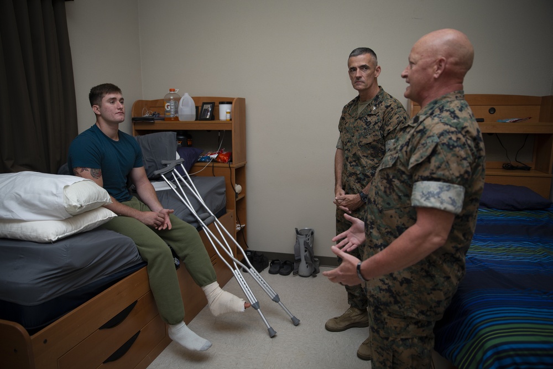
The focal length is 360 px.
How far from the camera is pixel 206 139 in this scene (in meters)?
3.43

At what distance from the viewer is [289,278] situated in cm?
304

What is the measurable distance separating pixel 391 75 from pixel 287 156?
1.09 meters

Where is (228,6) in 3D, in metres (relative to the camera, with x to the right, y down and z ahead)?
(-0.42, -1.55, 3.18)

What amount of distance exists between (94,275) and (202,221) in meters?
0.94

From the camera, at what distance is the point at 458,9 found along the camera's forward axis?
2807mm

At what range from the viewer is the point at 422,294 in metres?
1.16

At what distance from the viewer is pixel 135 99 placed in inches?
133

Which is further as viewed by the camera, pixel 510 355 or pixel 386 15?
pixel 386 15

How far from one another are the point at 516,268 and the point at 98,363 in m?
1.89

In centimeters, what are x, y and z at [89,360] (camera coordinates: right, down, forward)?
(-78, 73, 151)

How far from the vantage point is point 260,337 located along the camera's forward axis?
7.22 ft

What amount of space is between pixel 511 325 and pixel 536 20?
261 cm

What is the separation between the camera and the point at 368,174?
2070mm

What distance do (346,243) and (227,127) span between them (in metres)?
1.82

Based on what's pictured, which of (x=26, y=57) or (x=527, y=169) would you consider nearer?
(x=26, y=57)

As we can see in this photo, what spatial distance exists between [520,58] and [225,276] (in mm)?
2877

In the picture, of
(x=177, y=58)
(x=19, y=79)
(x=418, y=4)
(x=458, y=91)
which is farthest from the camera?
(x=177, y=58)

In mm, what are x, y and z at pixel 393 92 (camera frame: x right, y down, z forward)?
(954, -749, 2969)

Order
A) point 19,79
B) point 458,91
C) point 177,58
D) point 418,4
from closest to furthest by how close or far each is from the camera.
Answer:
point 458,91
point 19,79
point 418,4
point 177,58

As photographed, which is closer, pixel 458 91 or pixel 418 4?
pixel 458 91

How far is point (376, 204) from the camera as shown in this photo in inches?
47.2

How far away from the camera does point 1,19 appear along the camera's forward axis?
208cm
